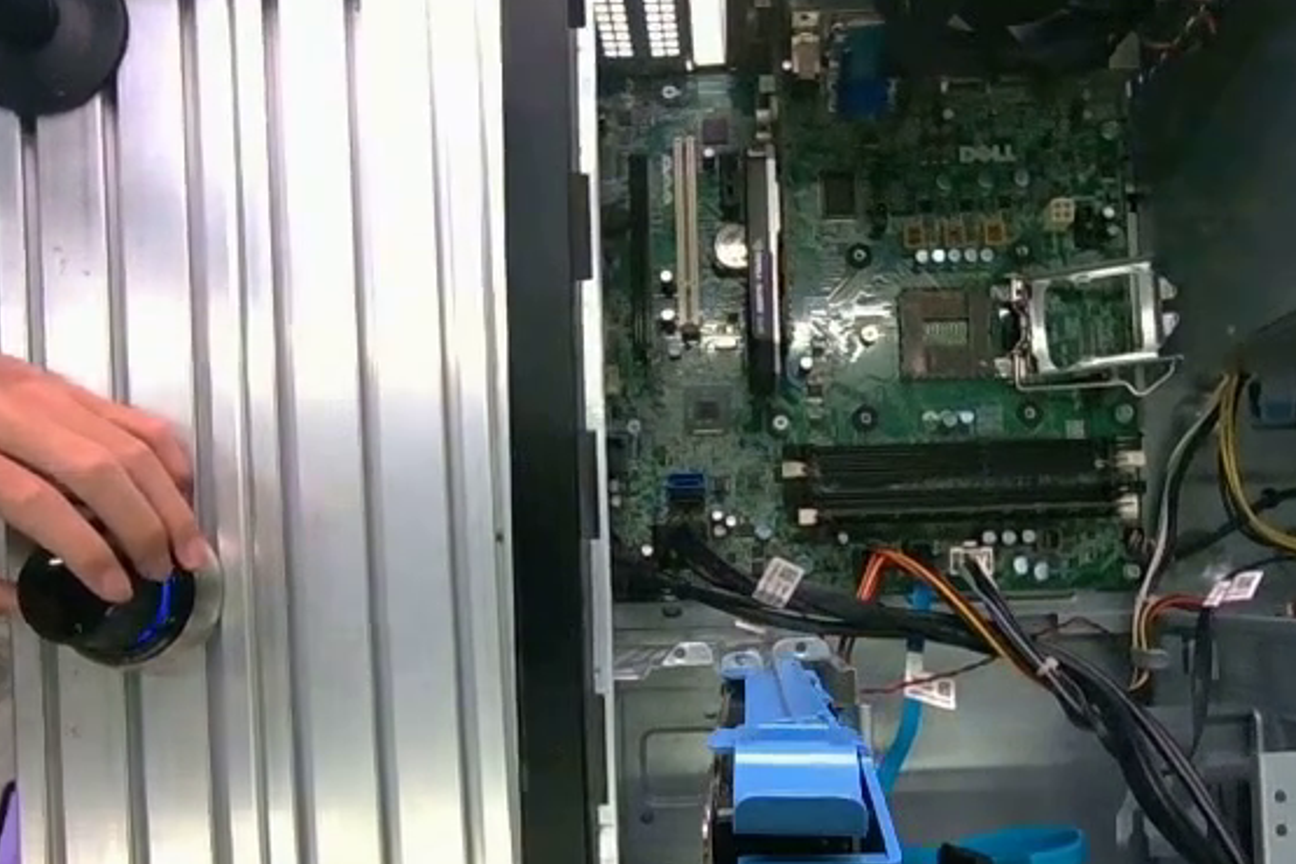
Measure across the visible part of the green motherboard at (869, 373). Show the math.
Real span: about 19.8 cm
Edge pixels: (869, 113), (869, 540)
Apparent span = 540 - 113 = 427 px
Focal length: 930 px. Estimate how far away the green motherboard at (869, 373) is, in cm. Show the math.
Distance = focal length * real span / apparent span = 930 * 19.8 / 427 = 43.1 cm
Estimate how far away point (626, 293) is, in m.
0.420
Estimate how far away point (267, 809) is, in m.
0.434
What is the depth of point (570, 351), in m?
0.264
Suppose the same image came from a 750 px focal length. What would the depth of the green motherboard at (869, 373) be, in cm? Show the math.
Distance = focal length * real span / apparent span = 750 * 19.8 / 427 = 34.8 cm
